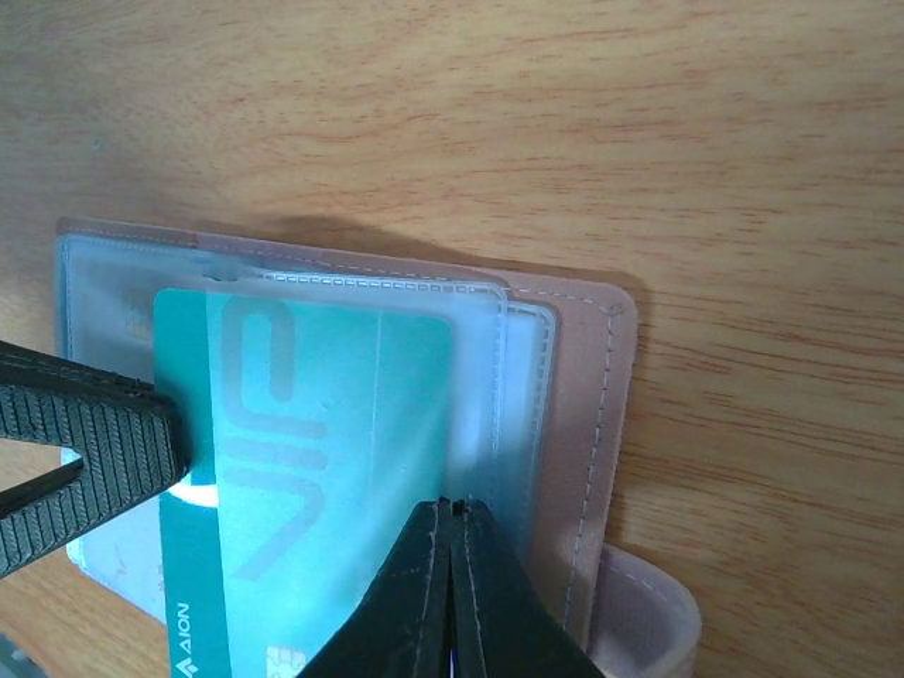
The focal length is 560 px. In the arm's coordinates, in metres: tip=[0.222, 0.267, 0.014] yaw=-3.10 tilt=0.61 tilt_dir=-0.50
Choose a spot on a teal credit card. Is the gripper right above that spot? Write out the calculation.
Teal credit card: pixel (315, 403)
Spot straight below the gripper: (472, 514)
Offset right in the image ≈ -0.023 m
Offset up in the image ≈ 0.021 m
Image right, in the arm's axes = (cos(yaw), sin(yaw)) = (cos(-3.10), sin(-3.10)) = (-0.999, -0.042)
Image up, in the arm's axes = (-sin(yaw), cos(yaw)) = (0.042, -0.999)
Move = offset right · image right + offset up · image up = -0.023 · (-0.999, -0.042) + 0.021 · (0.042, -0.999) = (0.024, -0.020) m
Target = tip + move = (0.222, 0.267) + (0.024, -0.020) = (0.246, 0.247) m
Length of the move = √(0.024² + (-0.020)²) = 0.031 m
Lined up (within 0.02 m)? 0.031 ≥ 0.02, so no
